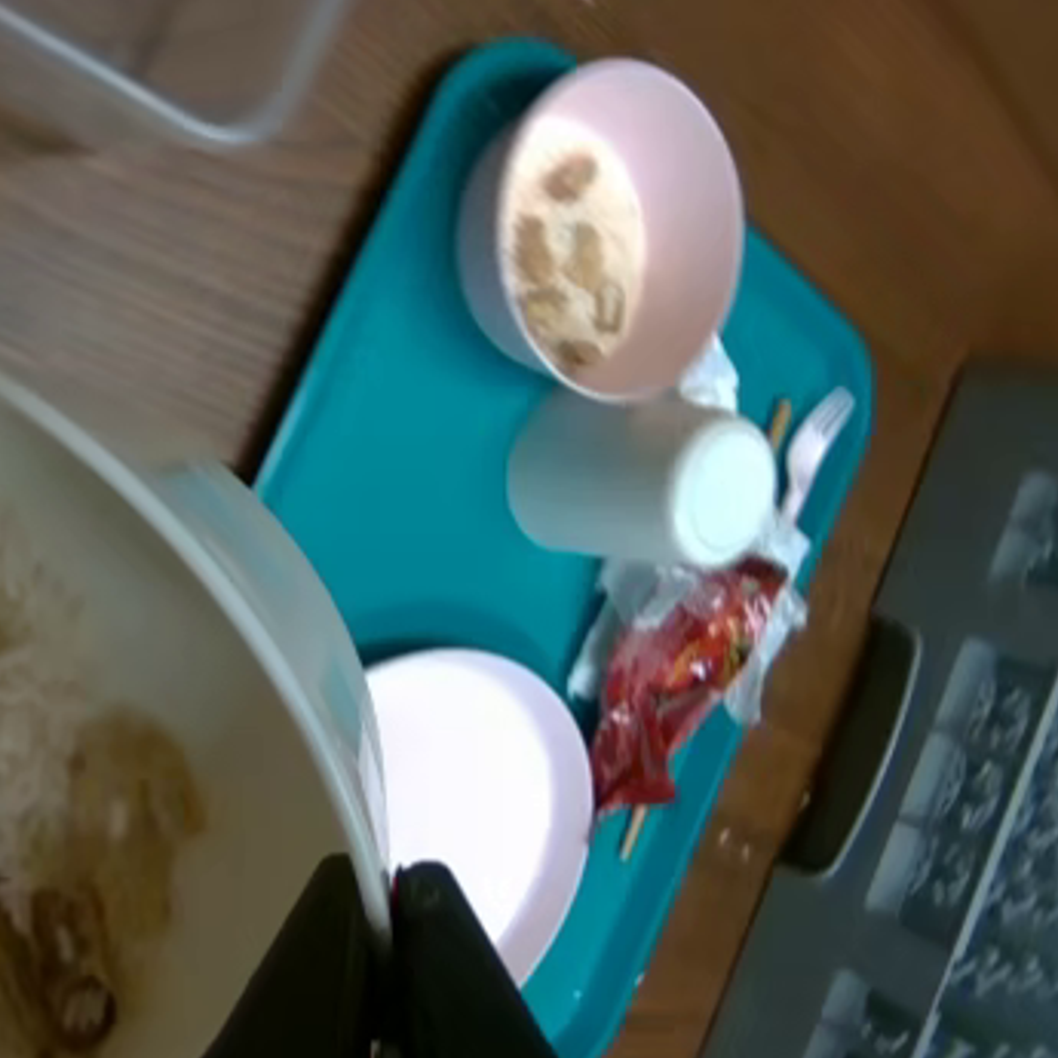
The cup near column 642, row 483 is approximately 58 millimetres in width.
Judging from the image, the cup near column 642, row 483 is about 101 millimetres long.
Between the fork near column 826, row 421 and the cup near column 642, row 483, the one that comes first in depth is the cup.
